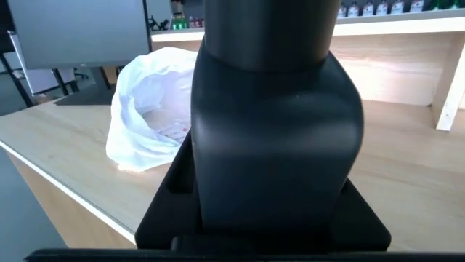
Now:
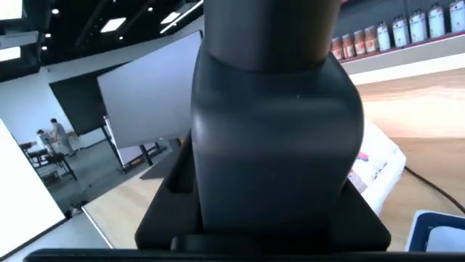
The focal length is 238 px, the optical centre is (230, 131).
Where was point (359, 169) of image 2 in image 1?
hidden
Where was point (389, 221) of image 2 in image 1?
hidden
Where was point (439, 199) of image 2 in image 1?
hidden
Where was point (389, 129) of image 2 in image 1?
hidden
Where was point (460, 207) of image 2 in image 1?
hidden
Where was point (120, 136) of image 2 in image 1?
[32, 56]
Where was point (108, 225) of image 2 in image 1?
[14, 139]
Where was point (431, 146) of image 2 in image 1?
hidden
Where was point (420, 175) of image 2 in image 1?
hidden
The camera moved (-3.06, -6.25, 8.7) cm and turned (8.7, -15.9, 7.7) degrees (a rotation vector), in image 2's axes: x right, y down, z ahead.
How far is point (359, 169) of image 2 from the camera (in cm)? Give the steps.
Match in image 1: hidden, so can't triangulate
Depth ~ 39.5 cm
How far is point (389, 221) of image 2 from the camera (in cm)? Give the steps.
Match in image 1: hidden, so can't triangulate
Depth ~ 32.3 cm
